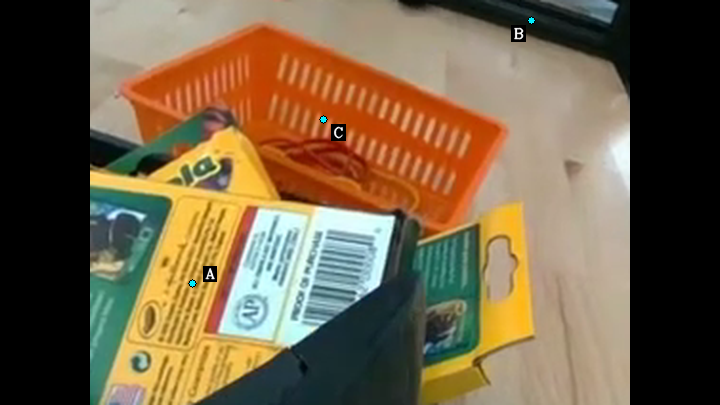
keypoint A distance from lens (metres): 0.19
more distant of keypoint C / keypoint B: keypoint B
